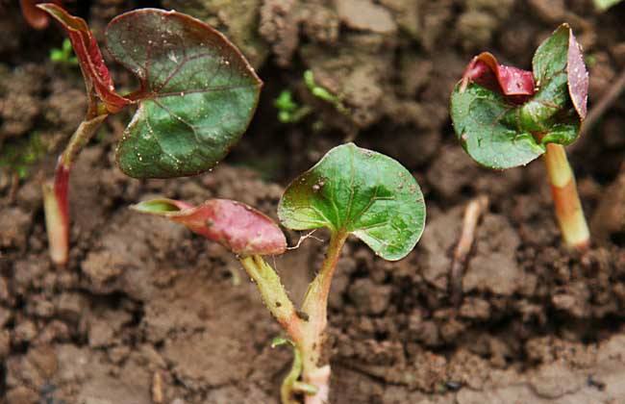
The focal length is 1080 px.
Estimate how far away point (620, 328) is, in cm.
27.9
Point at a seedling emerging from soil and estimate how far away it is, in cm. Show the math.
Pixel: (164, 100)
Edge pixels: (45, 214), (220, 35)
Size in the image = √((220 − 45)² + (214 − 35)²) = 250 px
Actual size ≈ 5.6 cm
Distance = focal length × actual size ÷ size in the image = 1080 × 5.6 ÷ 250 = 24.2 cm
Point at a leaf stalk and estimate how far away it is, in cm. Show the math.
Pixel: (62, 191)
Edge pixels: (52, 261), (85, 120)
Size in the image = √((85 − 52)² + (261 − 120)²) = 145 px
Actual size ≈ 3.7 cm
Distance = focal length × actual size ÷ size in the image = 1080 × 3.7 ÷ 145 = 27.6 cm
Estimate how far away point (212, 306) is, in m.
0.29
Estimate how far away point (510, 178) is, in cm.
30.2
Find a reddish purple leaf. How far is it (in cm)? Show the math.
Pixel: (223, 223)
Edge pixels: (133, 206), (285, 242)
Size in the image = √((285 − 133)² + (242 − 206)²) = 156 px
Actual size ≈ 3.4 cm
Distance = focal length × actual size ÷ size in the image = 1080 × 3.4 ÷ 156 = 23.5 cm
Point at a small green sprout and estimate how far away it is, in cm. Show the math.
Pixel: (530, 118)
Edge pixels: (487, 53), (578, 249)
Size in the image = √((578 − 487)² + (249 − 53)²) = 216 px
Actual size ≈ 4.9 cm
Distance = focal length × actual size ÷ size in the image = 1080 × 4.9 ÷ 216 = 24.5 cm
